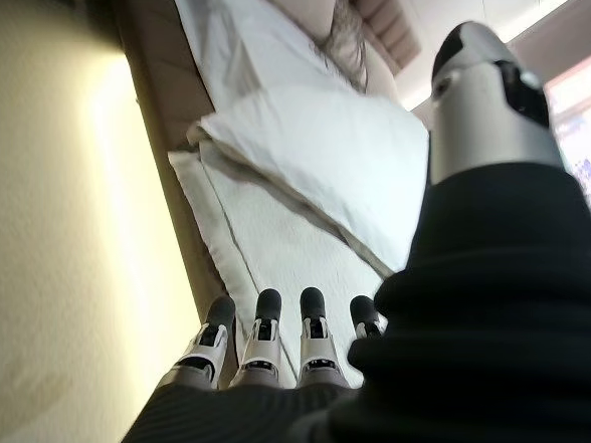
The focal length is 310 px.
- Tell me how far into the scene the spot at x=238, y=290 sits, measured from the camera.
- 20.2 inches.
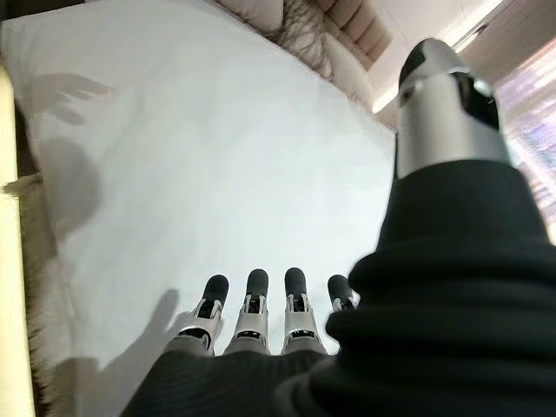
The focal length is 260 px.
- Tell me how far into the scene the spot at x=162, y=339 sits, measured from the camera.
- 10.6 inches.
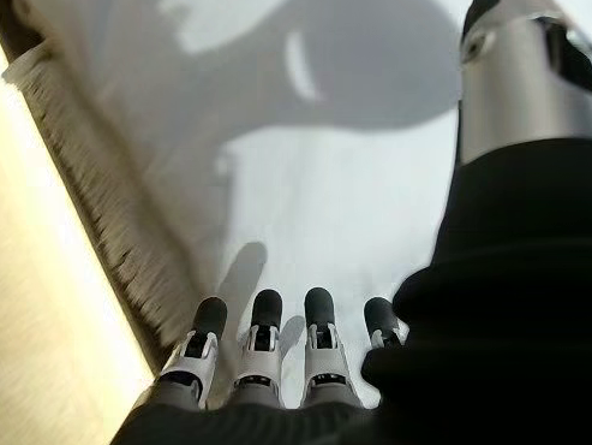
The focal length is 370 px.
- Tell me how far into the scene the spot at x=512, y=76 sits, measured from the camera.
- 2.5 inches.
